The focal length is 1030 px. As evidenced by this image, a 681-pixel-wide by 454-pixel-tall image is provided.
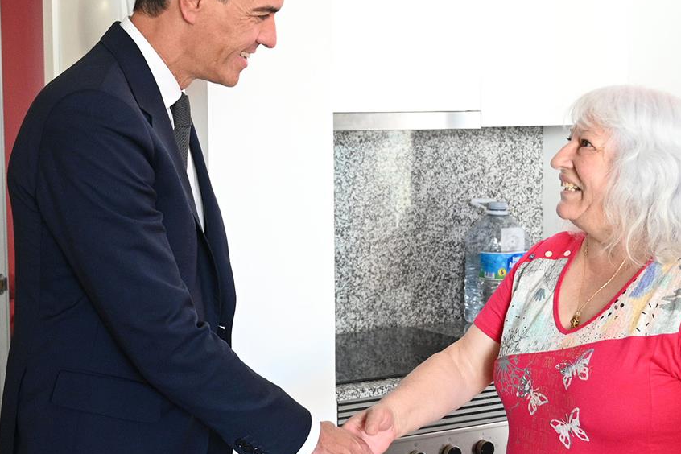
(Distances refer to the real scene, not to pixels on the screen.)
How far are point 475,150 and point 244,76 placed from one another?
48.4 inches

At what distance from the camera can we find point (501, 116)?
9.03 ft

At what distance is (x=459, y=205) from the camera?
10.2 ft

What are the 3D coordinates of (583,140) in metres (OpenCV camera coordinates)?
(0.41, -0.15, 1.73)

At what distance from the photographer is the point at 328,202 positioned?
7.17ft

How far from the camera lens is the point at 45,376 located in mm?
1556

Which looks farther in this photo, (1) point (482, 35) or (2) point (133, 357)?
(1) point (482, 35)

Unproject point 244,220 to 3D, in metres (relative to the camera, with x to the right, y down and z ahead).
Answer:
(-0.19, -0.01, 2.08)

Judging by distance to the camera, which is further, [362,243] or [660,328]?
[362,243]

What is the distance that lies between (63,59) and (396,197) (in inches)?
40.0

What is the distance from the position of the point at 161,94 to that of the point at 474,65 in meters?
1.23

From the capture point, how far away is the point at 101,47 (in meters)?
1.64

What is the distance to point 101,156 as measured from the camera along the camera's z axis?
1482mm

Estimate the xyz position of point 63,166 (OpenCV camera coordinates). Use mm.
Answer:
(-398, -88, 1493)

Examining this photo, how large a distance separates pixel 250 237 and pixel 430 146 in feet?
3.62

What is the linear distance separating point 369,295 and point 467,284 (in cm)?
31

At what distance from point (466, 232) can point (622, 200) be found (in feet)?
4.85

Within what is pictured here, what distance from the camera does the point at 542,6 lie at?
2.77m

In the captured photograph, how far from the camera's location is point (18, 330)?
5.29 feet

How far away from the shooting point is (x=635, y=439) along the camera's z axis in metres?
1.55

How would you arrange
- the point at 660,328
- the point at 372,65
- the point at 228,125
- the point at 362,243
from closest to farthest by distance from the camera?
1. the point at 660,328
2. the point at 228,125
3. the point at 372,65
4. the point at 362,243

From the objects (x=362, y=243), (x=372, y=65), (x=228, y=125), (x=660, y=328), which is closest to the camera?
(x=660, y=328)
